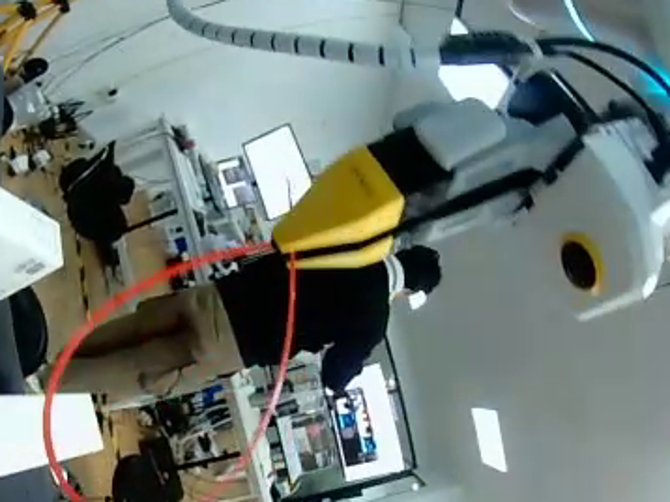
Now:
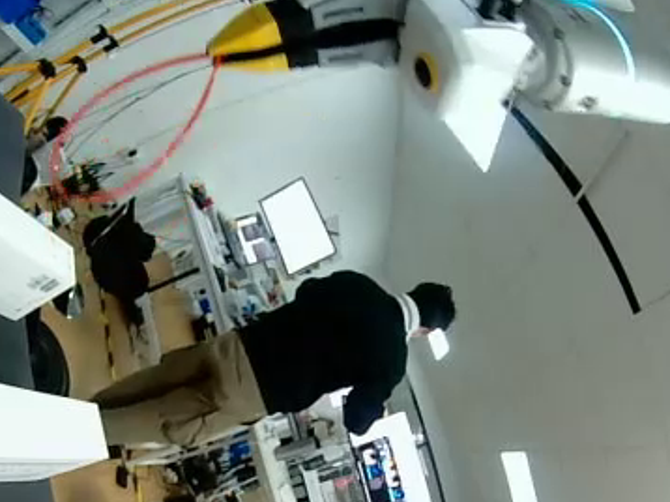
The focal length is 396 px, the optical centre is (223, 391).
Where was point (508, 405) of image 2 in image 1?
[481, 363]
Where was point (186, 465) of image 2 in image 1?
[160, 407]
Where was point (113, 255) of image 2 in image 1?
[91, 202]
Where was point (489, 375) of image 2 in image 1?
[465, 331]
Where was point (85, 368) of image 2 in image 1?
[60, 314]
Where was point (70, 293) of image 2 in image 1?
hidden
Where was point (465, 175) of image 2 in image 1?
hidden
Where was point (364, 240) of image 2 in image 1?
hidden
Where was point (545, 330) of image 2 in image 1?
[525, 297]
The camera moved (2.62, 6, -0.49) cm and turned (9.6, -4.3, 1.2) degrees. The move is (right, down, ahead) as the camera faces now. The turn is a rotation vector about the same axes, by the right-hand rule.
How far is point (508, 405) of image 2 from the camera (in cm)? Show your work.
In image 1: (481, 363)
Lens distortion: too large to triangulate
Depth by eye ≈ 277.0 cm
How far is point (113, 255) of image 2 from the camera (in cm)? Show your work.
In image 1: (91, 202)
Lens distortion: too large to triangulate
Depth by eye ≈ 175.5 cm
